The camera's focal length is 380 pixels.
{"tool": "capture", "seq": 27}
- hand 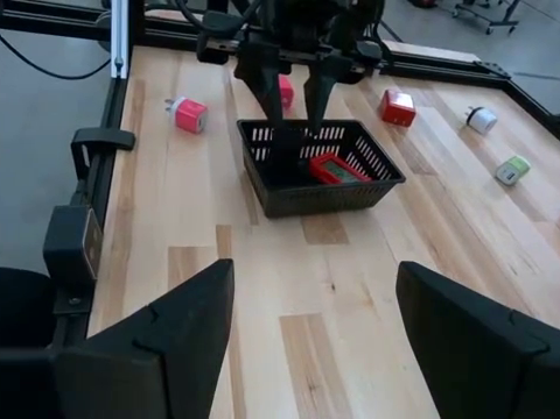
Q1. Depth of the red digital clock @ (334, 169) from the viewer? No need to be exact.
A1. 42 cm

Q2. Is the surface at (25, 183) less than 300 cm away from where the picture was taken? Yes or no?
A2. Yes

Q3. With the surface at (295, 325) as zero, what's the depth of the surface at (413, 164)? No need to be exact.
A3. 21 cm

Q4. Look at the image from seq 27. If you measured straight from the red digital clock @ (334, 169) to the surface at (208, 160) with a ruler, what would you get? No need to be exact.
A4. 14 cm

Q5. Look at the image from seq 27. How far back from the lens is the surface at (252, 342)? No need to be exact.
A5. 29 cm

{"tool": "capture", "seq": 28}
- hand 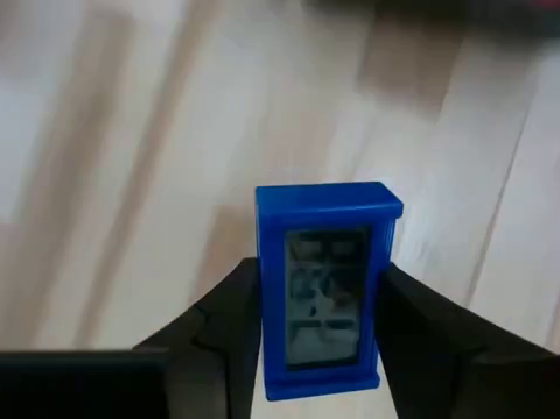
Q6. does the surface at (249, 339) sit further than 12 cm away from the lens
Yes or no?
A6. No

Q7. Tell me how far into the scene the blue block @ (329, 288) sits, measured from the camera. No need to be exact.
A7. 10 cm

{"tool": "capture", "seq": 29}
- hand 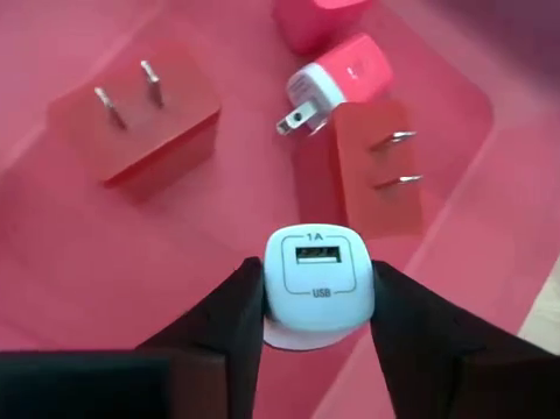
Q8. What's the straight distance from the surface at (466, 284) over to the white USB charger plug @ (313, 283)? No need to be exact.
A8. 13 cm

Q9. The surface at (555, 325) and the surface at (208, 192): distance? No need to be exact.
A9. 19 cm

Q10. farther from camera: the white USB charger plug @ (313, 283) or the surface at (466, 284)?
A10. The surface at (466, 284)

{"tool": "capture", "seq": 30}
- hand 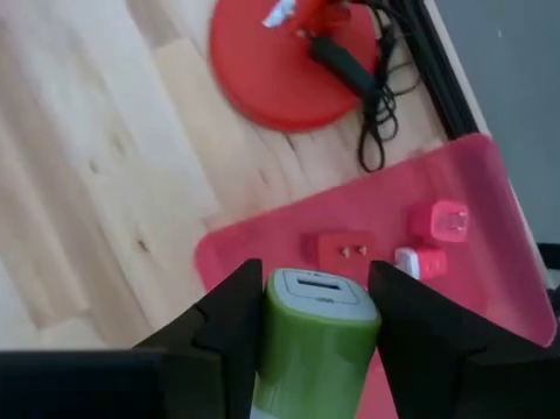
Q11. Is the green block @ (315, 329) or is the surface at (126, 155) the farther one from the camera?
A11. The surface at (126, 155)

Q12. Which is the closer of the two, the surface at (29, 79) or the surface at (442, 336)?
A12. The surface at (442, 336)

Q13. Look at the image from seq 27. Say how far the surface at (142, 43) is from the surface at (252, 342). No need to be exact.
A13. 51 cm

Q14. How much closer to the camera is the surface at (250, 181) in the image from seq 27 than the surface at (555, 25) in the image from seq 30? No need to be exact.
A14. 101 cm

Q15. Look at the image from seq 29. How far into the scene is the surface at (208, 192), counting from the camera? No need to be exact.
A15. 17 cm

